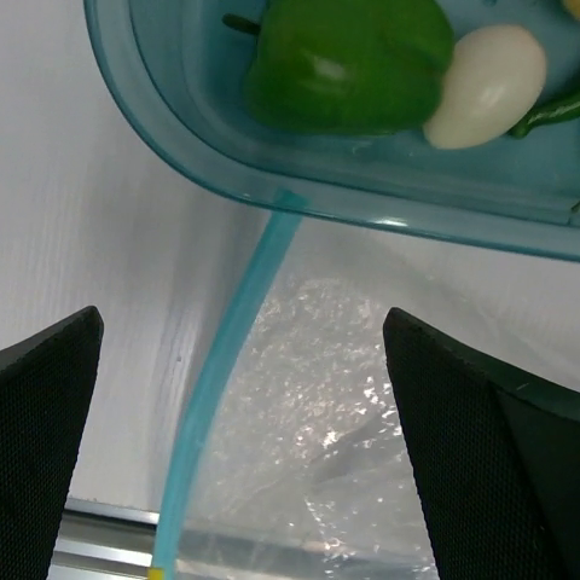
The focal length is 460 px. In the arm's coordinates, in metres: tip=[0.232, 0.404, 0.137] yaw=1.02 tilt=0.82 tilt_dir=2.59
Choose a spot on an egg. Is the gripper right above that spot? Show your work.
Egg: pixel (496, 75)
Spot straight below the gripper: (236, 291)
Gap right in the picture ≈ 0.119 m
Gap up in the picture ≈ 0.104 m
Picture right, in the arm's axes = (cos(yaw), sin(yaw)) = (cos(1.02), sin(1.02)) = (0.523, 0.852)
Picture up, in the arm's axes = (-sin(yaw), cos(yaw)) = (-0.852, 0.523)
Move = gap right × picture right + gap up × picture up = 0.119 × (0.523, 0.852) + 0.104 × (-0.852, 0.523) = (-0.026, 0.156) m
New position = tip + move = (0.232, 0.404) + (-0.026, 0.156) = (0.206, 0.560) m
Length of the move = √((-0.026)² + 0.156²) = 0.158 m
Lined up (within 0.02 m)? 0.158 ≥ 0.02, so no
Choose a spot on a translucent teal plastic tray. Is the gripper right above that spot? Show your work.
Translucent teal plastic tray: pixel (506, 193)
Spot straight below the gripper: (236, 291)
Gap right in the picture ≈ 0.160 m
Gap up in the picture ≈ 0.056 m
Picture right, in the arm's axes = (cos(yaw), sin(yaw)) = (cos(1.02), sin(1.02)) = (0.523, 0.852)
Picture up, in the arm's axes = (-sin(yaw), cos(yaw)) = (-0.852, 0.523)
Move = gap right × picture right + gap up × picture up = 0.160 × (0.523, 0.852) + 0.056 × (-0.852, 0.523) = (0.036, 0.166) m
New position = tip + move = (0.232, 0.404) + (0.036, 0.166) = (0.268, 0.570) m
Length of the move = √(0.036² + 0.166²) = 0.170 m
Lined up (within 0.02 m)? 0.170 ≥ 0.02, so no
